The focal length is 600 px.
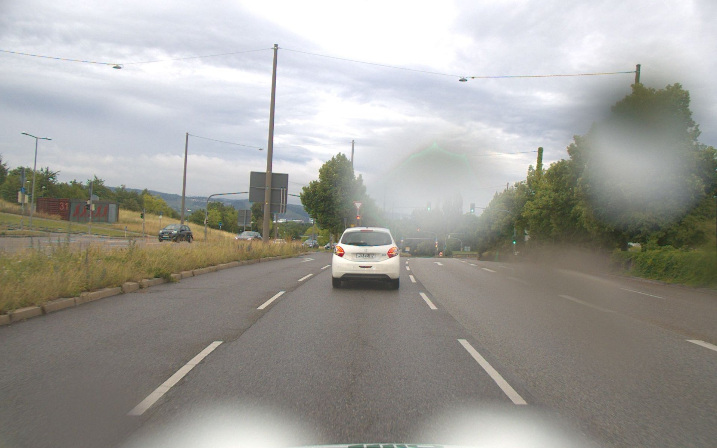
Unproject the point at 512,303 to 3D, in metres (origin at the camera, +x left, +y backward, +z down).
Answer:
(-2.96, -12.08, 1.59)

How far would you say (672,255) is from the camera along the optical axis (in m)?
23.8

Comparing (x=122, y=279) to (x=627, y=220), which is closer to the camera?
(x=122, y=279)

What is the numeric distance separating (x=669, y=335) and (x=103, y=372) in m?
7.57

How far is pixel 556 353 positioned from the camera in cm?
727

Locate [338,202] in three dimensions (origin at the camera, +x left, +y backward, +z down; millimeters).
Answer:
(2693, -61871, -1733)

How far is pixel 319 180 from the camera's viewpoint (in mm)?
63579

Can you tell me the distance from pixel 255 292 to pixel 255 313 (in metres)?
3.06

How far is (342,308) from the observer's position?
1058cm

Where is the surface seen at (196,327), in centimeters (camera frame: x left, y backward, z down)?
(237, -853, 144)

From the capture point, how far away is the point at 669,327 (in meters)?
9.43

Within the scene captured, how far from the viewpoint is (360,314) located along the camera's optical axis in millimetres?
10195

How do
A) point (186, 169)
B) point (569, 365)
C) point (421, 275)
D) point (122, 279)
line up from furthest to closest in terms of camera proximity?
point (186, 169) → point (421, 275) → point (122, 279) → point (569, 365)

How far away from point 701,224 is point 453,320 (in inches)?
865

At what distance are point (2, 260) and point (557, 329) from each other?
33.5ft

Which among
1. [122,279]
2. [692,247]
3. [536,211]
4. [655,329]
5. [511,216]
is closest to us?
[655,329]

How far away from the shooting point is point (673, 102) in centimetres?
3046

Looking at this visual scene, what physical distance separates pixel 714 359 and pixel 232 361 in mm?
5627

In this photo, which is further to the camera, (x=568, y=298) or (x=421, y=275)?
(x=421, y=275)

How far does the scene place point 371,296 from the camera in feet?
45.1

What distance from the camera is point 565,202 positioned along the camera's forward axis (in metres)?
41.3

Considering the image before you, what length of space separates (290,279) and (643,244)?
18.6 metres

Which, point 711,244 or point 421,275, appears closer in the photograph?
point 421,275
